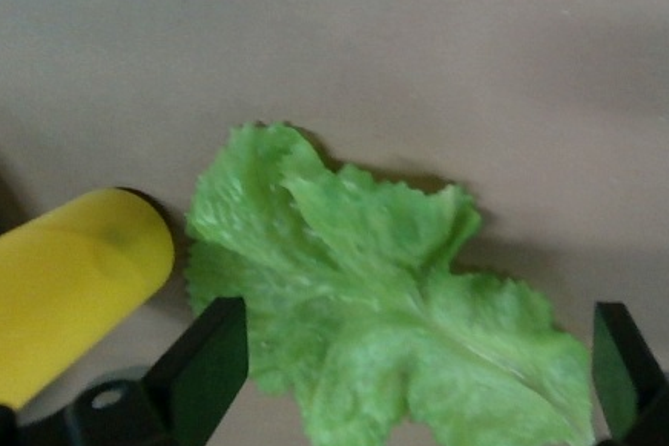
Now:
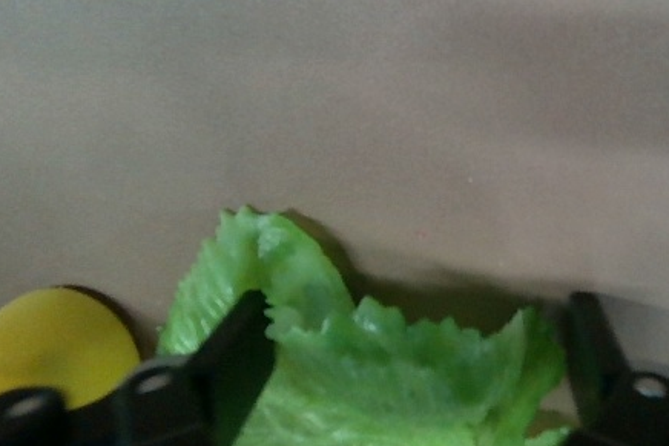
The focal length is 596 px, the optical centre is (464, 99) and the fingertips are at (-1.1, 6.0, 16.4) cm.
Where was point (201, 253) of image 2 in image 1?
[216, 157]
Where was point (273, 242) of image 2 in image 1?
[271, 143]
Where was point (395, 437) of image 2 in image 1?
[360, 289]
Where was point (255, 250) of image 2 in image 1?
[257, 153]
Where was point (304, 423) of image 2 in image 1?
[293, 282]
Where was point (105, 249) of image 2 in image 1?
[143, 156]
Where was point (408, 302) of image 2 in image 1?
[376, 170]
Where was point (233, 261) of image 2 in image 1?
[241, 160]
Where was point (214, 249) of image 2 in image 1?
[226, 153]
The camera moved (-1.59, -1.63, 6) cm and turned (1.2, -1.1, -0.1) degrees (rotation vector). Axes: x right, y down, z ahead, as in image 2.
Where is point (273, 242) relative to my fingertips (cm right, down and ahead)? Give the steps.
In image 1: (271, 143)
Lens distortion: small
Without the rotation = (271, 143) rotated by (-1.2, 1.1, 0.1) degrees = (283, 155)
Parallax in y = 155 - 242 = -87 px
Pixels from centre = 155 - 99 = 56 px
Depth = (focal length * move down - pixels from centre * move ahead) / parallax = (596 * (-1.63) - 56 * 6) / (-87) = (-971.48 - 336) / (-87) = -1307.48 / (-87) = 15.0 cm
Right of the camera = (x - centre x) * depth / focal length = (273 - 464) * 15.0 / 596 = -4.8 cm
Down from the camera = (y - centre y) * depth / focal length = (242 - 99) * 15.0 / 596 = 3.6 cm
From the fingertips = (right, down, depth) - fingertips = (-4.8, 3.6, 15.0) - (-1.1, 6.0, 16.4) = (-3.7, -2.4, -1.4) cm
Would the fingertips close on that exact spot? no
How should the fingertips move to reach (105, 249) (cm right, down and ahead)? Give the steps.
In image 1: (143, 156)
Lens distortion: small
Without the rotation = (143, 156) rotated by (-1.2, 1.1, 0.1) degrees = (157, 167)
Parallax in y = 167 - 249 = -82 px
Pixels from centre = 167 - 99 = 68 px
Depth = (focal length * move down - pixels from centre * move ahead) / parallax = (596 * (-1.63) - 68 * 6) / (-82) = (-971.48 - 408) / (-82) = -1379.48 / (-82) = 16.8 cm
Right of the camera = (x - centre x) * depth / focal length = (105 - 464) * 16.8 / 596 = -10.1 cm
Down from the camera = (y - centre y) * depth / focal length = (249 - 99) * 16.8 / 596 = 4.2 cm
From the fingertips = (right, down, depth) - fingertips = (-10.1, 4.2, 16.8) - (-1.1, 6.0, 16.4) = (-9.0, -1.8, 0.4) cm
Would the fingertips close on that exact spot? no
